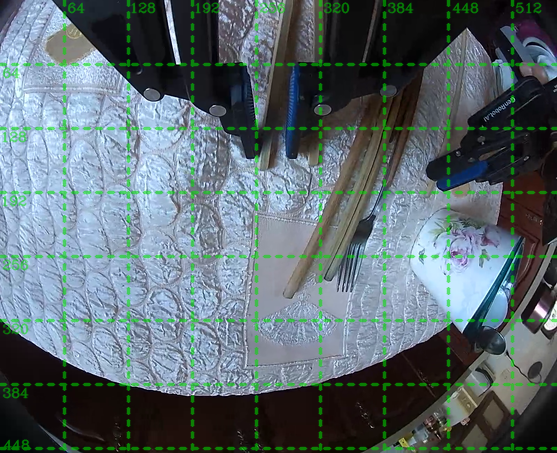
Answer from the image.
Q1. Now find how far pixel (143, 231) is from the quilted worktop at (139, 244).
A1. 0.4 in

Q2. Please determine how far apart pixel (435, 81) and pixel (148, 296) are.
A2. 12.0 in

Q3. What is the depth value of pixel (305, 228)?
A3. 5.9 in

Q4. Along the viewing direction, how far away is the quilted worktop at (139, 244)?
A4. 4.8 in

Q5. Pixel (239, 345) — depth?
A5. 5.7 in

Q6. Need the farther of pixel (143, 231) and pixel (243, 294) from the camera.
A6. Pixel (243, 294)

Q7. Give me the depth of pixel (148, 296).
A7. 5.1 in

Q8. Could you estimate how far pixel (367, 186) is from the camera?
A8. 6.0 in

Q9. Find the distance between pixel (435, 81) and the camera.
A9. 5.3 in

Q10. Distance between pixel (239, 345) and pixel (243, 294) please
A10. 1.8 in

